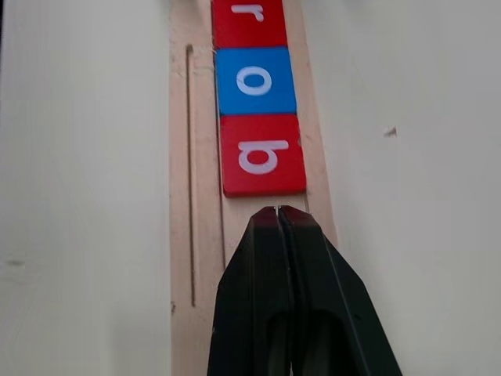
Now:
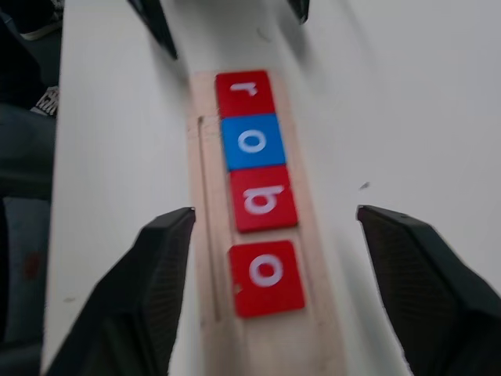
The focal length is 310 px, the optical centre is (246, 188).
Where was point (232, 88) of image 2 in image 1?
[233, 9]
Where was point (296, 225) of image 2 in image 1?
[303, 192]
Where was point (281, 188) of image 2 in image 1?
[286, 143]
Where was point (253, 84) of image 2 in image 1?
[260, 7]
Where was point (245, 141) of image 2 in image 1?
[245, 80]
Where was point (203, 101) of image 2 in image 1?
[194, 25]
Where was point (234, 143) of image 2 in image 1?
[230, 82]
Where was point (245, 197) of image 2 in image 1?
[239, 151]
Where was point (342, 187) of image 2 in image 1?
[363, 149]
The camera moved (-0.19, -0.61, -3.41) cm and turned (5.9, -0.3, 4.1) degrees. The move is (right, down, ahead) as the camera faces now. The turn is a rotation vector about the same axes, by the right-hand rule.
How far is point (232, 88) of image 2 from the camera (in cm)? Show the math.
In image 1: (233, 9)
Lens distortion: small
Without the rotation = (233, 9) rotated by (-5.9, 0.3, -4.1) degrees = (224, 51)
Disparity in y = 51 - 88 = -37 px
Pixels from centre = 51 - 188 = -137 px
Depth = (focal length * move down - pixels from centre * move ahead) / disparity = (310 * (-0.61) - (-137) * (-3.41)) / (-37) = (-189.1 - 467.17) / (-37) = -656.27 / (-37) = 17.7 cm
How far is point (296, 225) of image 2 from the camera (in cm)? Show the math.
In image 1: (303, 192)
Lens distortion: small
Without the rotation = (303, 192) rotated by (-5.9, 0.3, -4.1) degrees = (306, 220)
Disparity in x = 306 - 296 = 10 px
Pixels from centre = 306 - 246 = 60 px
Depth = (focal length * move right - pixels from centre * move ahead) / disparity = (310 * (-0.19) - 60 * (-3.41)) / 10 = (-58.9 - (-204.6)) / 10 = 145.7 / 10 = 14.6 cm
